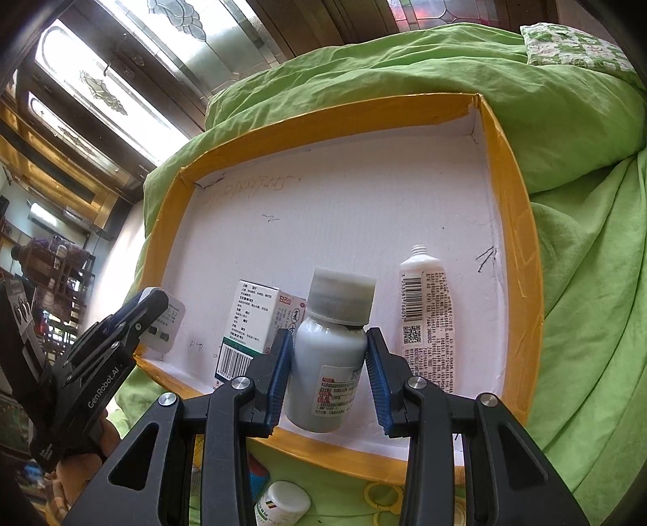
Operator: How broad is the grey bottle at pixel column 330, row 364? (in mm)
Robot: 31 millimeters
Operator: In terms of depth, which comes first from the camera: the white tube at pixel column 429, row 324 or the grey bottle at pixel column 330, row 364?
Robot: the grey bottle
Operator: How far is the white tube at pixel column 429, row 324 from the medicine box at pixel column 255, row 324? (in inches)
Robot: 3.8 inches
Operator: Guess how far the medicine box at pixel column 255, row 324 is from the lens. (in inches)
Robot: 5.4 inches
